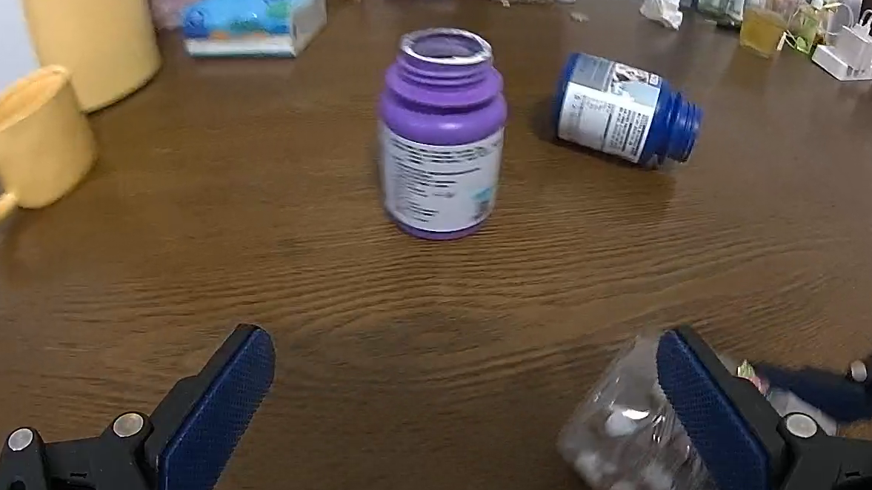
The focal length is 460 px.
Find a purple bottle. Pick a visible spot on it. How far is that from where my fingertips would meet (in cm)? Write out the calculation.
Where the fingertips would meet: at (464, 316), depth: about 13.1 cm
Purple bottle: at (440, 107), depth: about 19.9 cm
Forward = object depth - fingertip depth = 19.9 - 13.1 = 6.8 cm
Right of the fingertips: about -1.1 cm
Down from the fingertips: about -7.4 cm
Straight-line distance = sqrt(forward^2 + right^2 + down^2) = sqrt(6.8^2 + (-1.1)^2 + (-7.4)^2) = 10.1 cm
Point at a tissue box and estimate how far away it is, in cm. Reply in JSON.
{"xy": [243, 21], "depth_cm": 38.3}
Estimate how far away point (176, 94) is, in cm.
35.8
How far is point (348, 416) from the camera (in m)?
0.17
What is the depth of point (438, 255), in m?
0.24
